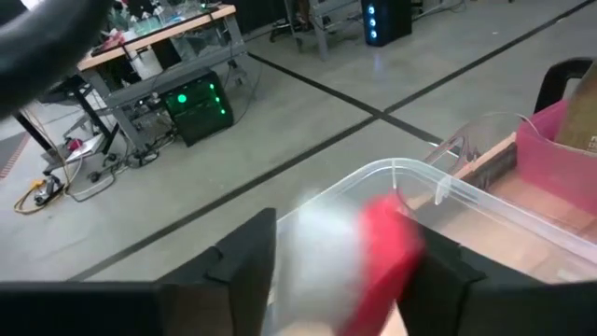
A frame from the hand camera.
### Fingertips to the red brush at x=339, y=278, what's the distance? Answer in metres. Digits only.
0.028

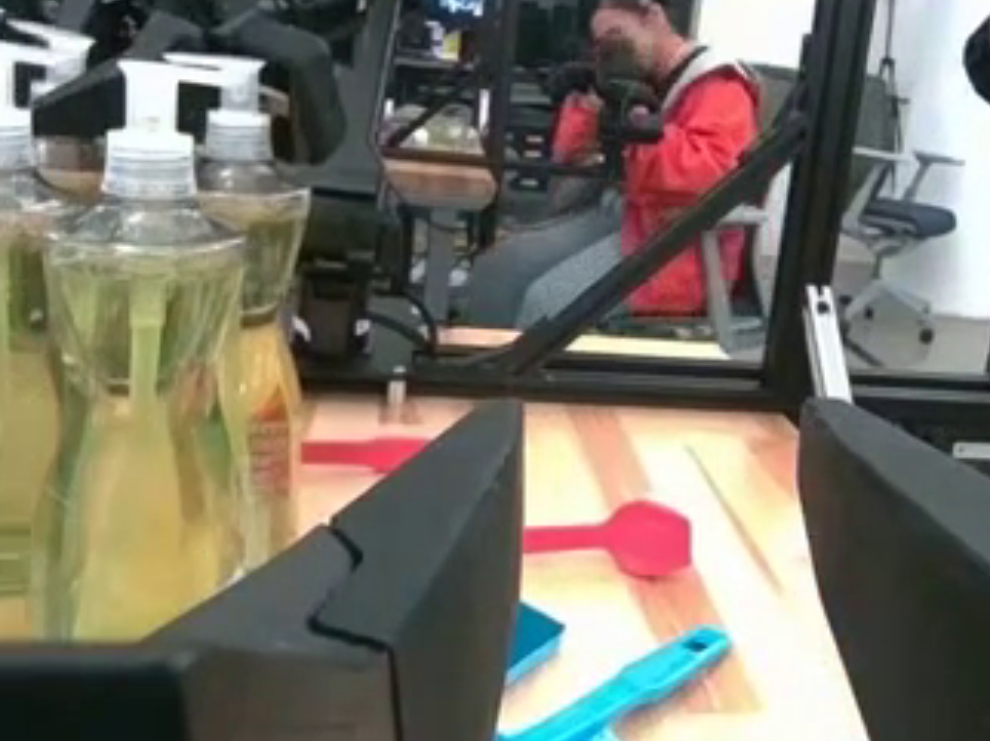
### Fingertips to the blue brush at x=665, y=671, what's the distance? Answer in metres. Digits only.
0.354

